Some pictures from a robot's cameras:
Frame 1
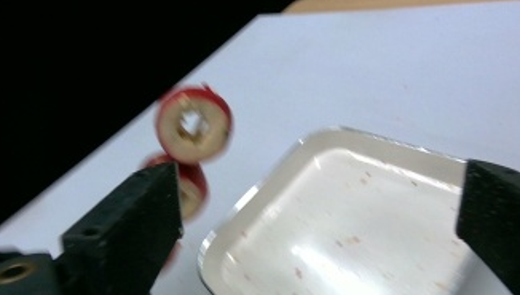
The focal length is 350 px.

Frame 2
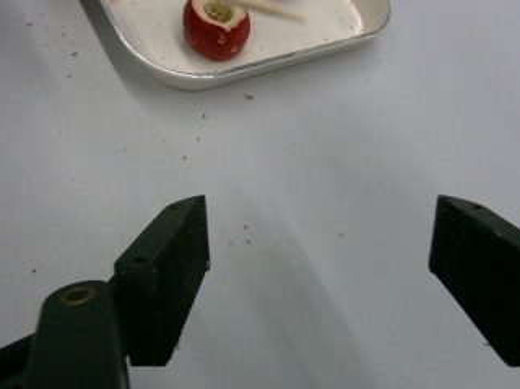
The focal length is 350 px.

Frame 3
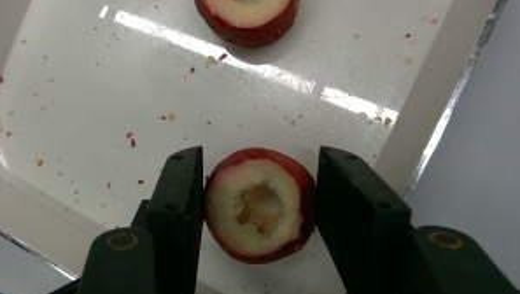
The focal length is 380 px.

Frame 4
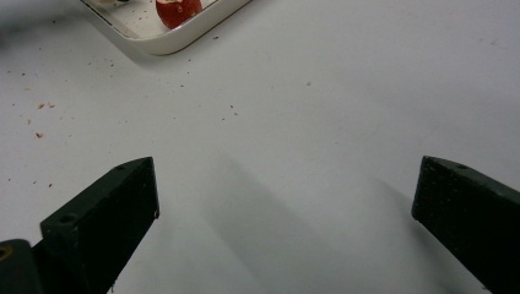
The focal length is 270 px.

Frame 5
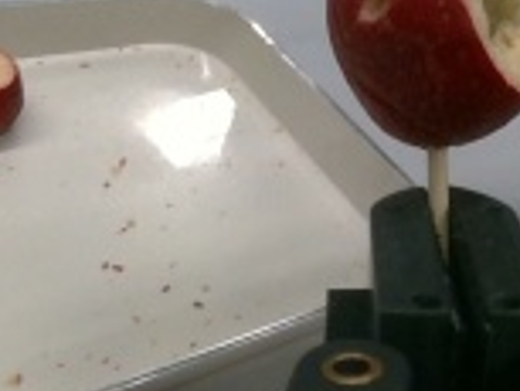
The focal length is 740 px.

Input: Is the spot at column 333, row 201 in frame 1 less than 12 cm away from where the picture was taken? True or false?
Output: False
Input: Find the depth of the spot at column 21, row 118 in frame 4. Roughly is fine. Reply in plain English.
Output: From the look of it, the spot at column 21, row 118 in frame 4 is 18 cm from the camera.
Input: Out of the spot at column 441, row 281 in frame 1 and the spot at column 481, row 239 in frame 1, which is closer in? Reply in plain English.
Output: Of the spot at column 441, row 281 in frame 1 and the spot at column 481, row 239 in frame 1, the shallower in depth is the spot at column 481, row 239 in frame 1.
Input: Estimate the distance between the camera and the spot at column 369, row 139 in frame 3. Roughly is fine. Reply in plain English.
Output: The depth of the spot at column 369, row 139 in frame 3 is 12 cm.
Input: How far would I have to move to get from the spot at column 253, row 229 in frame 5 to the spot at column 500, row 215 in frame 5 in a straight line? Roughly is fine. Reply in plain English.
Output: Measured point to point, the spot at column 253, row 229 in frame 5 and the spot at column 500, row 215 in frame 5 are 12 cm apart.
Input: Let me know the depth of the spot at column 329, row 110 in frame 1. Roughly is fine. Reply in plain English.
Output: The image puts the spot at column 329, row 110 in frame 1 at a depth of 32 cm.
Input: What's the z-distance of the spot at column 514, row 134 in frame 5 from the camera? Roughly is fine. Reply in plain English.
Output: The z-distance from the camera to the spot at column 514, row 134 in frame 5 is 27 cm.
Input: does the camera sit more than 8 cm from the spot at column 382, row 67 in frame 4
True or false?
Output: True
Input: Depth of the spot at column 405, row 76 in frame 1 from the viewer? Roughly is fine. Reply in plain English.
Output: In camera coordinates, the spot at column 405, row 76 in frame 1 has a depth of 30 cm.
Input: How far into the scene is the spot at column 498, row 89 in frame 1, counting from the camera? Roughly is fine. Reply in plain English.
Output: The camera is separated from the spot at column 498, row 89 in frame 1 by 24 cm.
